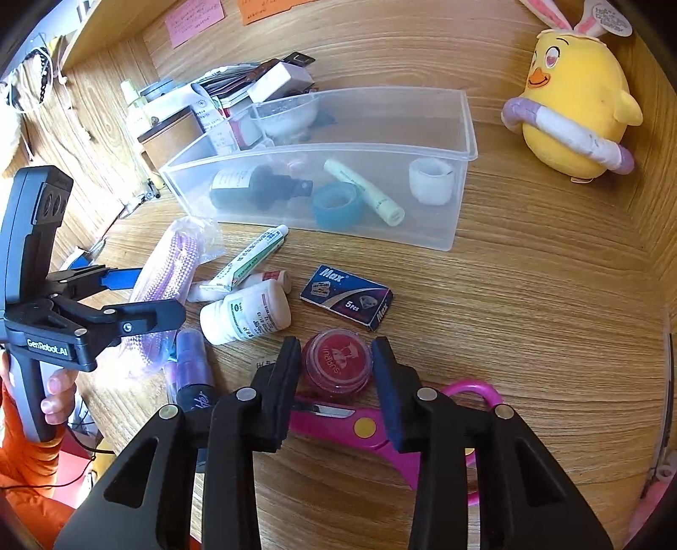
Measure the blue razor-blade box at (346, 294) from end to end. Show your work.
Physical size ≈ 5.1 cm
Edge pixels: (309, 279), (386, 311)
Size in the image = √((386 - 309)² + (311 - 279)²) = 83 px
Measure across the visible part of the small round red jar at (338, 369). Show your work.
Physical size ≈ 3.1 cm
Edge pixels: (338, 328), (338, 395)
Size in the image = 395 - 328 = 67 px
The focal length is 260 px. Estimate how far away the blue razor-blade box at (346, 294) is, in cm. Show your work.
Distance from the camera = focal length × physical size / size in the image = 260 × 5.1 / 83 = 16.0 cm
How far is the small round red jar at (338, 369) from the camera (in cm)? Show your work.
Distance from the camera = focal length × physical size / size in the image = 260 × 3.1 / 67 = 12.0 cm
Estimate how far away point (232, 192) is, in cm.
19.5
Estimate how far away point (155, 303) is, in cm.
12.4
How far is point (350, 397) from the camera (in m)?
0.114
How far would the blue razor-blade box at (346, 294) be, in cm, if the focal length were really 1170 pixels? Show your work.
Distance from the camera = focal length × physical size / size in the image = 1170 × 5.1 / 83 = 71.9 cm
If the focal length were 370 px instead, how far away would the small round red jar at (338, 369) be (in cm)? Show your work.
Distance from the camera = focal length × physical size / size in the image = 370 × 3.1 / 67 = 17.1 cm
